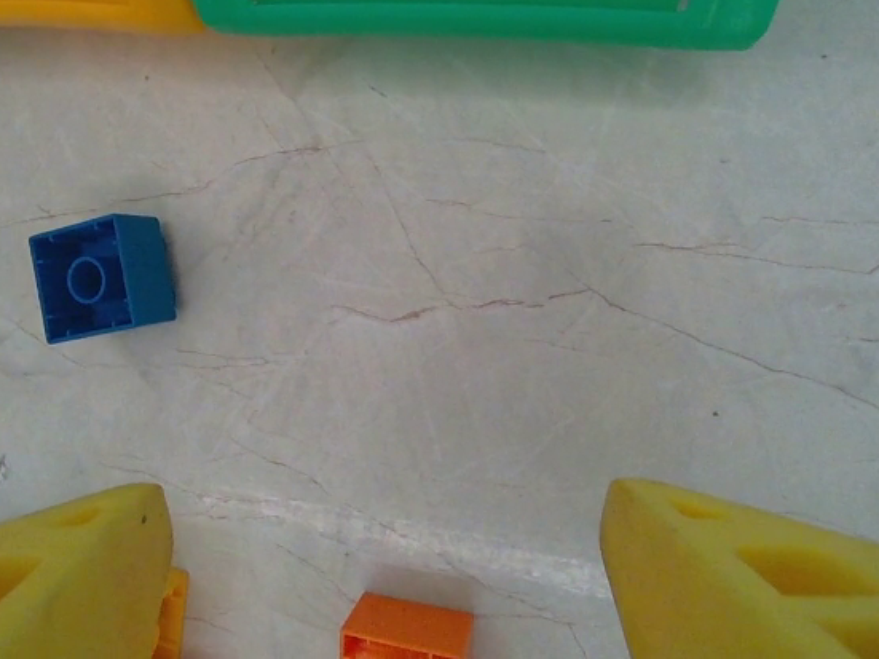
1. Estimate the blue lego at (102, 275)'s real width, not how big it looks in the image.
1.4 inches.
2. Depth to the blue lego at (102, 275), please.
6.8 inches.
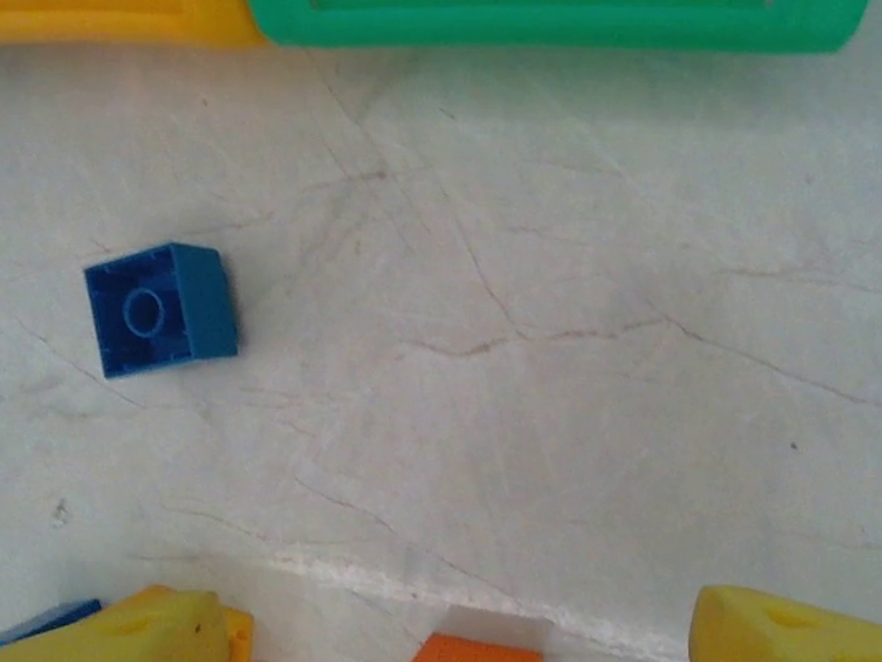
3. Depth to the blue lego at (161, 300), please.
6.8 inches.
